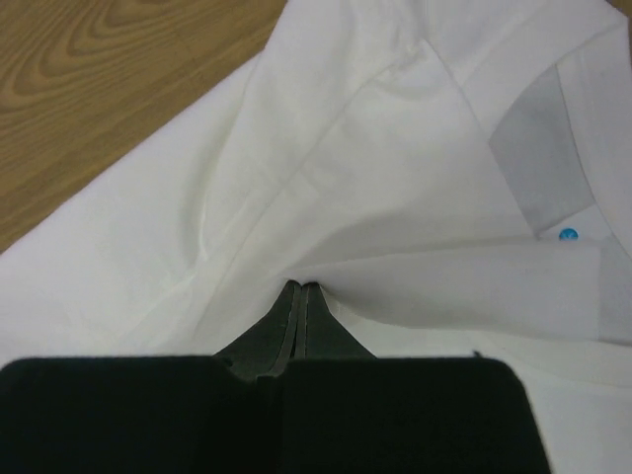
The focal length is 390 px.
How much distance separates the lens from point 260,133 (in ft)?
0.617

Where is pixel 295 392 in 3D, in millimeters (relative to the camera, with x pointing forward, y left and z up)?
(32, 2, -13)

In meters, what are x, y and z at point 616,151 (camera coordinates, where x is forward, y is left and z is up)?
(0.163, -0.127, 0.037)

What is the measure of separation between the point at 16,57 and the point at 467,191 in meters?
0.243

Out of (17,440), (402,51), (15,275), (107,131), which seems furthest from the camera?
(15,275)

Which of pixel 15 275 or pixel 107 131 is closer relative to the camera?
pixel 107 131

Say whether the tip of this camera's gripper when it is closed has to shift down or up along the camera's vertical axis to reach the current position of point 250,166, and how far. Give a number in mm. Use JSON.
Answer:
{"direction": "up", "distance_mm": 55}

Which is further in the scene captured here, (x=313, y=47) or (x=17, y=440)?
(x=313, y=47)

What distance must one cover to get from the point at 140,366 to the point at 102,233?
0.680 ft

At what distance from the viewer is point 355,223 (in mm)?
187

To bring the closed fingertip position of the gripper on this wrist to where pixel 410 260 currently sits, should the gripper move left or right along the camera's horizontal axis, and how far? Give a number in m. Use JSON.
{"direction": "right", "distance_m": 0.049}

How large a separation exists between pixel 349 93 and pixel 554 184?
100mm

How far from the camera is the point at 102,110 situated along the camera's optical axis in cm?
20.1

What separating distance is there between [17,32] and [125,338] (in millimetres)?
174

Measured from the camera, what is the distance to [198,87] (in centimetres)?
19.0

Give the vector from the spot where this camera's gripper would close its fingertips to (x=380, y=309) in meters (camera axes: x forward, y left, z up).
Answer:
(0.039, -0.036, -0.015)

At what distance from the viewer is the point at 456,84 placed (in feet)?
0.556

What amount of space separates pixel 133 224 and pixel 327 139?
114 mm

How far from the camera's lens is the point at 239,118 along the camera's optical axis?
189 millimetres

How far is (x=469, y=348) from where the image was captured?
7.44 inches

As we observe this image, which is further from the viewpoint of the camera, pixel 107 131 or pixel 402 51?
pixel 107 131

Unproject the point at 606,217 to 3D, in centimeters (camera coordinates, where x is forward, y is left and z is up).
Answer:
(16.8, -12.7, 0.9)

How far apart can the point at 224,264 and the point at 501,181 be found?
0.139m

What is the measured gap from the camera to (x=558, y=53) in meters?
0.160

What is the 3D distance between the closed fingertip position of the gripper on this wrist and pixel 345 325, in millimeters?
57

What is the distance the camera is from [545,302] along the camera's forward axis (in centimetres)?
17.6

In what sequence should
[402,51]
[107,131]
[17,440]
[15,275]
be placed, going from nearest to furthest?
[17,440] → [402,51] → [107,131] → [15,275]
